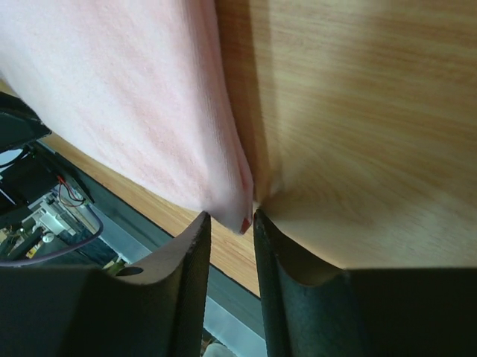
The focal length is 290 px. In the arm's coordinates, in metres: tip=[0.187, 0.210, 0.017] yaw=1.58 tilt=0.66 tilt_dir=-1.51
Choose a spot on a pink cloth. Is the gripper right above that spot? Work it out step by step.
Pink cloth: at (121, 76)
Going straight down, the gripper lands at: (233, 216)
Error right in the image ~ -0.044 m
Error up in the image ~ 0.068 m
Image right, in the arm's axes = (cos(yaw), sin(yaw)) = (cos(1.58), sin(1.58)) = (-0.009, 1.000)
Image up, in the arm's axes = (-sin(yaw), cos(yaw)) = (-1.000, -0.009)
Move = error right * image right + error up * image up = -0.044 * (-0.009, 1.000) + 0.068 * (-1.000, -0.009) = (-0.068, -0.045) m
Goal = tip + move = (0.187, 0.210) + (-0.068, -0.045) = (0.119, 0.165) m
Length of the move = sqrt((-0.068)**2 + (-0.045)**2) = 0.082 m
Lined up (within 0.02 m)? 0.082 >= 0.02, so no
